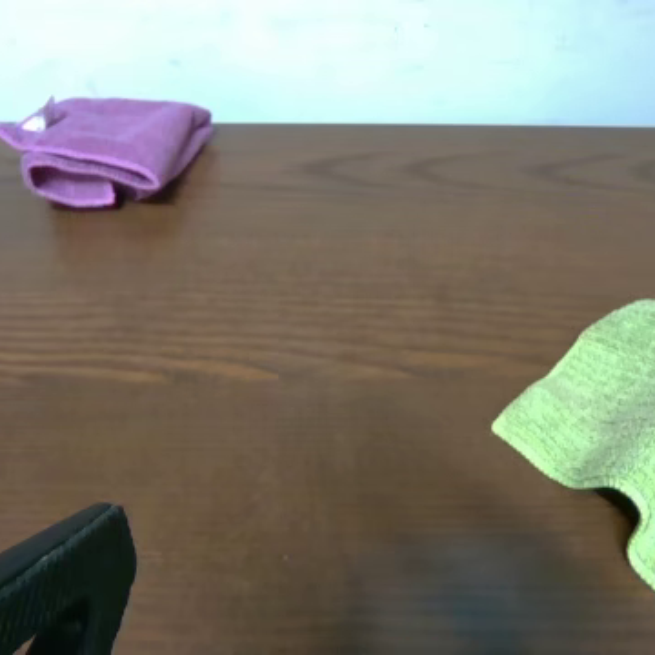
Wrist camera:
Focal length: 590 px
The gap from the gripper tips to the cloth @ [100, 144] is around 17.4 inches.
